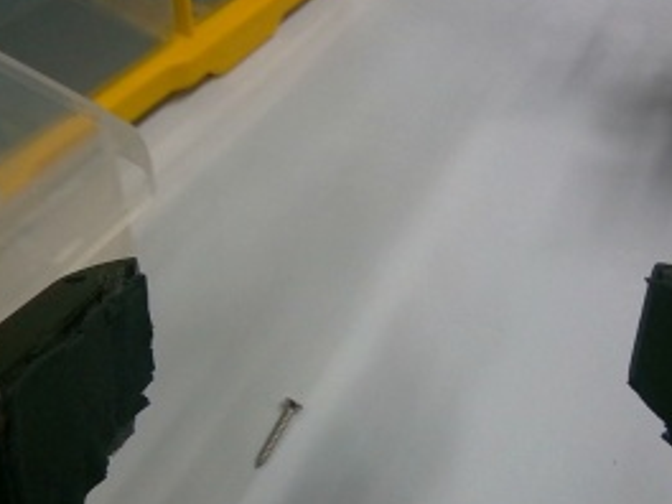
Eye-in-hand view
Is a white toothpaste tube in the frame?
no

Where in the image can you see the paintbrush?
can't see any paintbrush

What distance is pixel (189, 120) from the camera at (centimeters)?
26.8 cm

What's the distance to pixel (350, 276) from the camera position (centimeters)?
22.7 cm

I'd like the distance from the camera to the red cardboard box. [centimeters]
no red cardboard box visible

